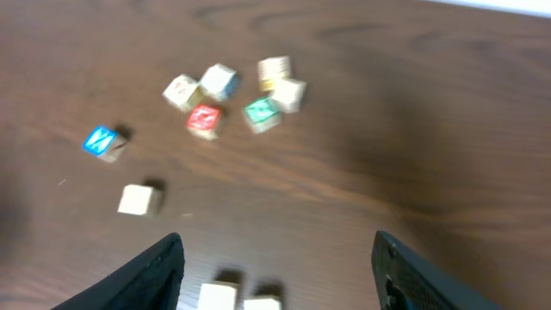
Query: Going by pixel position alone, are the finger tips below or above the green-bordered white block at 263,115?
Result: The finger tips appear below the green-bordered white block at 263,115 in the shot.
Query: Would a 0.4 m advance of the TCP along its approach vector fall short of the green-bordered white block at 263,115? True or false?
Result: False
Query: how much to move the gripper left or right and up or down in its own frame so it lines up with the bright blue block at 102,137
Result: In the end effector's frame, pointing the fingers straight at the bright blue block at 102,137 calls for a shift of 0.21 m to the left and 0.05 m down.
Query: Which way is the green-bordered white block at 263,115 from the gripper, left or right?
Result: Going by the photo, left.
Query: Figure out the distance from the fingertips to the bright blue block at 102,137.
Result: Close to 0.33 m.
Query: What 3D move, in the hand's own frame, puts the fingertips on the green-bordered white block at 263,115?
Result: The gripper should go 0.01 m to the left, 0.03 m down and 0.26 m forward.
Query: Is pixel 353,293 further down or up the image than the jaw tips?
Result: In the image, pixel 353,293 appears further down.
